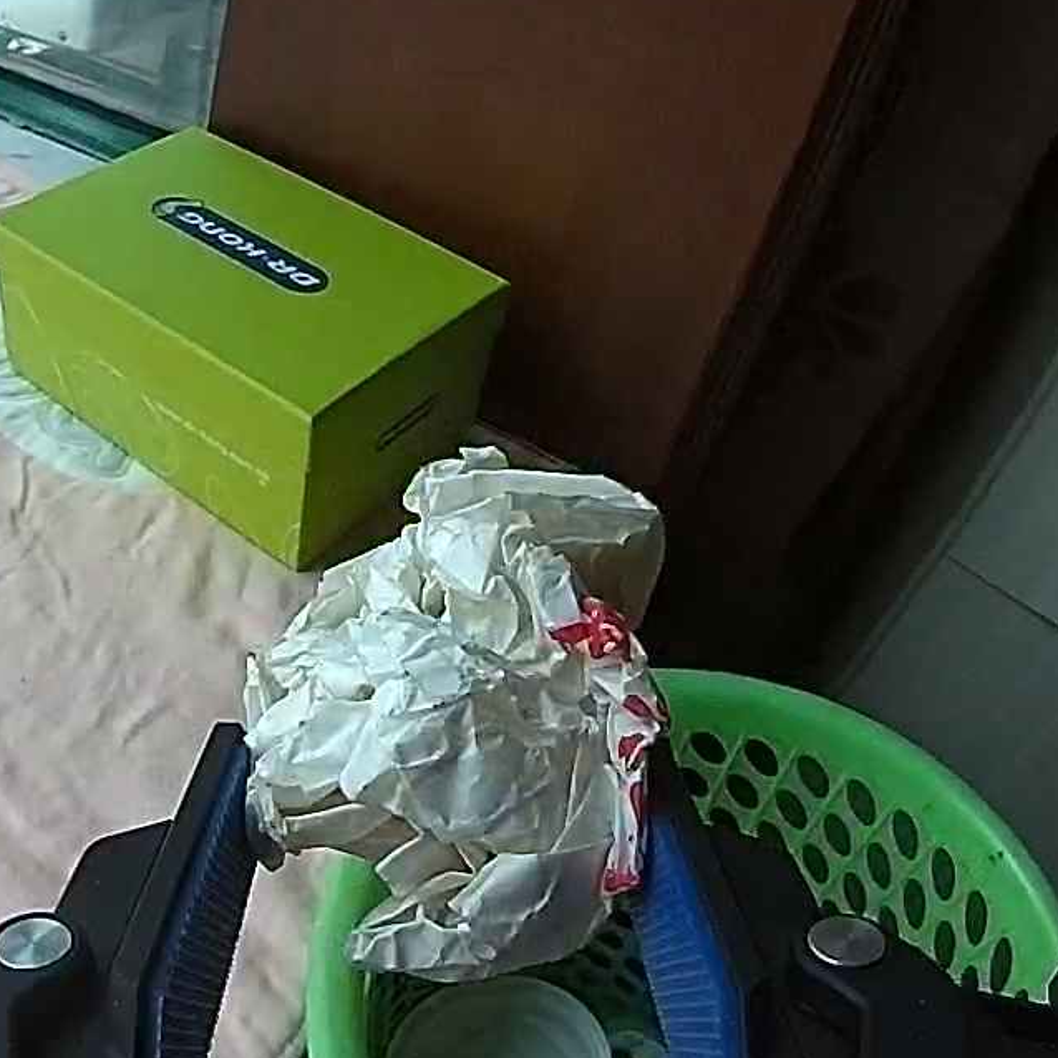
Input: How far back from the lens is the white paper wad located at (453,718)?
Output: 0.100 metres
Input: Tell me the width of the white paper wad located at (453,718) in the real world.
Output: 0.046 metres
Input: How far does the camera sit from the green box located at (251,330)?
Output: 0.401 metres
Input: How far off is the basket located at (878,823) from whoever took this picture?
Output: 0.366 metres
